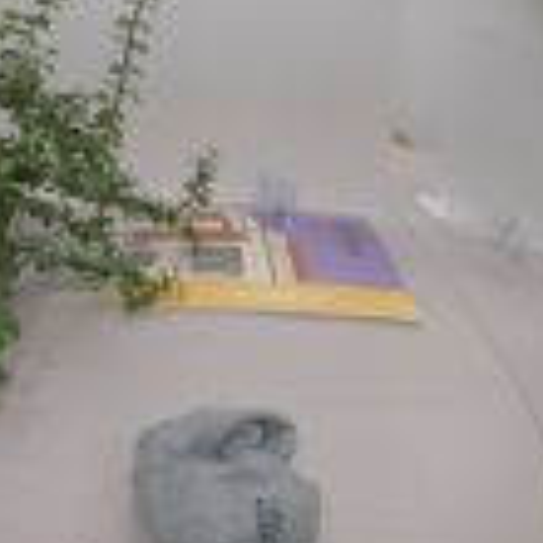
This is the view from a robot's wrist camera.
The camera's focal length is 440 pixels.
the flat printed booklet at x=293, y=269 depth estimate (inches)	15.7
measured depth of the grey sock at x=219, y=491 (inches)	5.9
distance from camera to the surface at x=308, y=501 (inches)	6.1
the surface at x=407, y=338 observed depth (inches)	13.4
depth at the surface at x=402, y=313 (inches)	14.3
